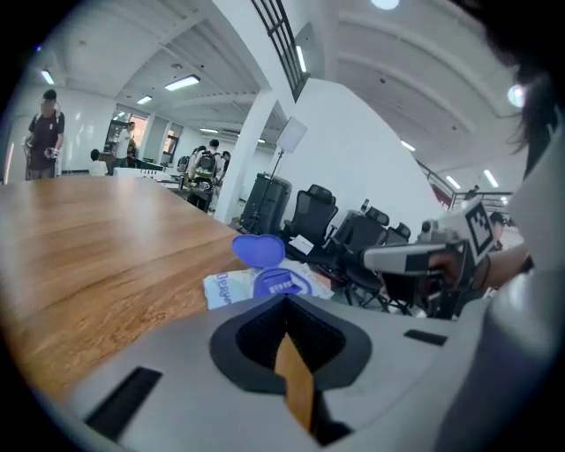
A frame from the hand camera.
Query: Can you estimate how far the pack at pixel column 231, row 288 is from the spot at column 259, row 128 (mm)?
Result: 2360 millimetres
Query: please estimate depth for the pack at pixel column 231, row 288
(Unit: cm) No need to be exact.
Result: 17 centimetres
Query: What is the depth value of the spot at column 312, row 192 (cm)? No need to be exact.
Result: 164 centimetres
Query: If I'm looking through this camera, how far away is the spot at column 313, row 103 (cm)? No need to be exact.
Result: 218 centimetres
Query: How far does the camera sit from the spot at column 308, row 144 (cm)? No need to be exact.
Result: 236 centimetres
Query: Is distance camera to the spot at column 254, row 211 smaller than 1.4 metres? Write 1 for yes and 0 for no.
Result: 0
